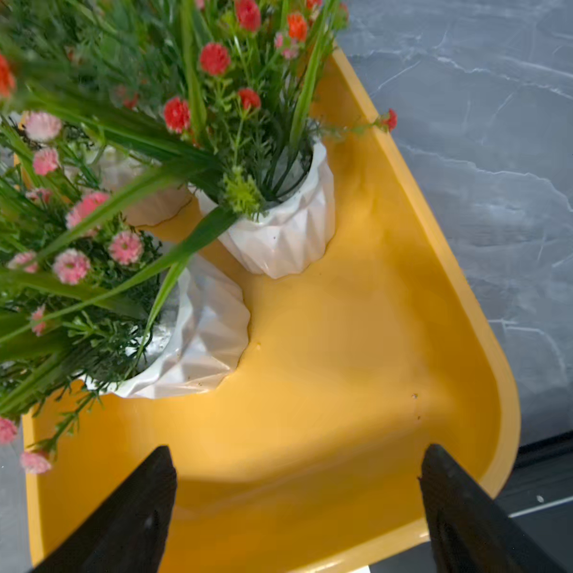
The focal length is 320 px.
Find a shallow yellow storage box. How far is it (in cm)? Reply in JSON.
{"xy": [372, 373], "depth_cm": 22.1}
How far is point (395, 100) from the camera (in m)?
0.278
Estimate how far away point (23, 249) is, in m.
0.112
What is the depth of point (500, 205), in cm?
23.5
